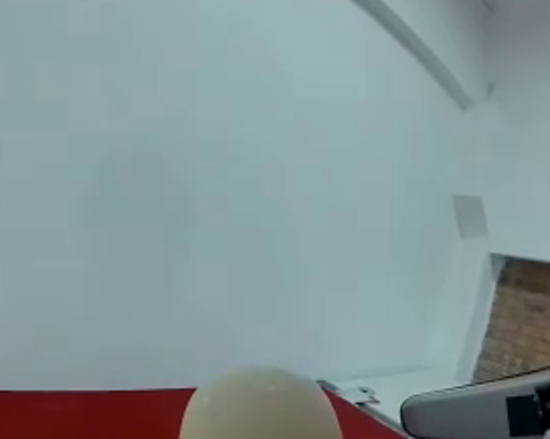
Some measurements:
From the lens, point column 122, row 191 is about 63.7 centimetres away.
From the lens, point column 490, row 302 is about 144.3 centimetres away.
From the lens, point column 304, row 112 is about 92.8 centimetres away.
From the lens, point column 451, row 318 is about 139.4 centimetres away.
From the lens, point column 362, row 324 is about 107.1 centimetres away.
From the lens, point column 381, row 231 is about 111.9 centimetres away.
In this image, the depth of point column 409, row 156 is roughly 122.9 centimetres.
